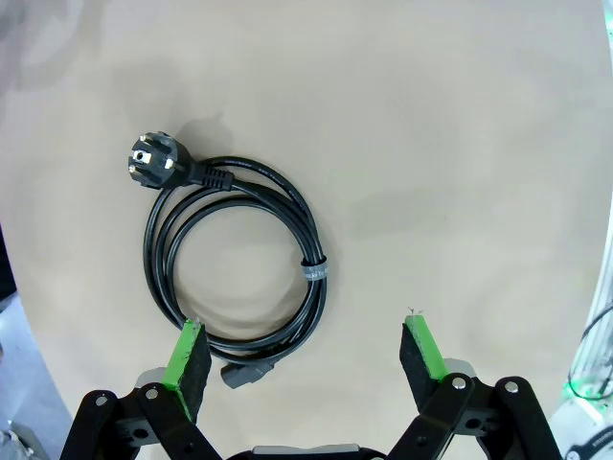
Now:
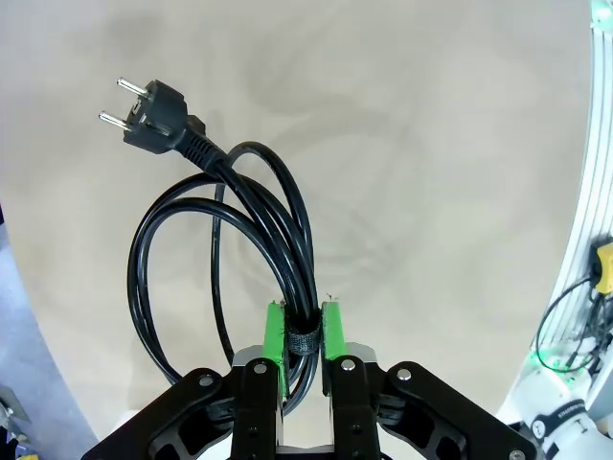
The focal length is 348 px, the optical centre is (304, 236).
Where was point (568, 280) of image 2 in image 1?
[597, 308]
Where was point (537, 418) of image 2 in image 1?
[572, 448]
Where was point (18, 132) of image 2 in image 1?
[23, 189]
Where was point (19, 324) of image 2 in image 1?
[38, 367]
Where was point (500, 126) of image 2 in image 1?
[530, 162]
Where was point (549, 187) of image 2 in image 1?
[581, 221]
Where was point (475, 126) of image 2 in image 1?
[505, 166]
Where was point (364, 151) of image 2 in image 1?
[391, 203]
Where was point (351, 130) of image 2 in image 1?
[375, 181]
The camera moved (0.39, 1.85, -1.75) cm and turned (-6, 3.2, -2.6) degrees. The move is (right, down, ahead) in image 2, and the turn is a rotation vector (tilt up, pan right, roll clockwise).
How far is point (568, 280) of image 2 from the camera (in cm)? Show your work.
Same point in image 1: (597, 308)
Lens distortion: too large to triangulate
Estimated depth: about 50.0 cm
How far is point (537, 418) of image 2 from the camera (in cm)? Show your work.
Same point in image 1: (572, 448)
Lens distortion: too large to triangulate
Estimated depth: about 49.8 cm
